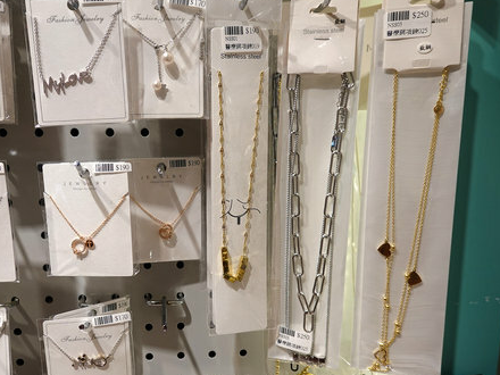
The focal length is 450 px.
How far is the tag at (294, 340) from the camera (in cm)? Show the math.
Endpoints: (276, 334), (313, 344)
Actual size ≈ 2.8 cm
Size in pixels = √((313 - 276)² + (344 - 334)²) = 38 px
Depth = focal length · actual size / size in pixels = 450 · 2.8 / 38 = 33.2 cm
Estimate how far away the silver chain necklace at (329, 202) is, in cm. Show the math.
Endpoints: (299, 75), (302, 329)
Actual size ≈ 18.0 cm
Size in pixels = √((302 - 299)² + (329 - 75)²) = 254 px
Depth = focal length · actual size / size in pixels = 450 · 18.0 / 254 = 31.9 cm
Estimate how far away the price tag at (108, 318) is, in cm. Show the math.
Endpoints: (89, 322), (131, 316)
Actual size ≈ 2.7 cm
Size in pixels = √((131 - 89)² + (322 - 316)²) = 42 px
Depth = focal length · actual size / size in pixels = 450 · 2.7 / 42 = 28.9 cm
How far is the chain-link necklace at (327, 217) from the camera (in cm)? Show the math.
Endpoints: (301, 78), (301, 307)
Actual size ≈ 16.2 cm
Size in pixels = 307 - 78 = 229 px
Depth = focal length · actual size / size in pixels = 450 · 16.2 / 229 = 31.8 cm
